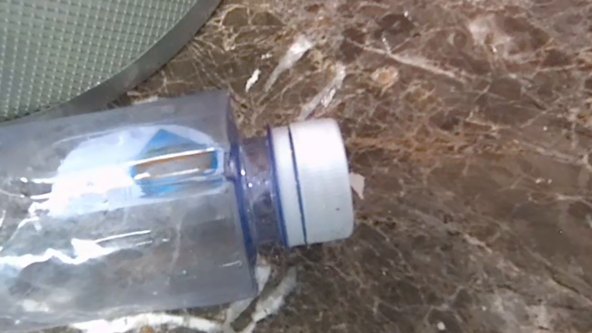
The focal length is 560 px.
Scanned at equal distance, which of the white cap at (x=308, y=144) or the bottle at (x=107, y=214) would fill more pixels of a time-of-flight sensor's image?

The bottle.

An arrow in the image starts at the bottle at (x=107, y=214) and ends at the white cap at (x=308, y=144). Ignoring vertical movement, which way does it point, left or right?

Right.

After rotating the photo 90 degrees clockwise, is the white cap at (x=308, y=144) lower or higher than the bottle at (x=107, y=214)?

Lower.

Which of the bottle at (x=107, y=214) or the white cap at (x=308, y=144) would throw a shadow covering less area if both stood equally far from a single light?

The white cap.

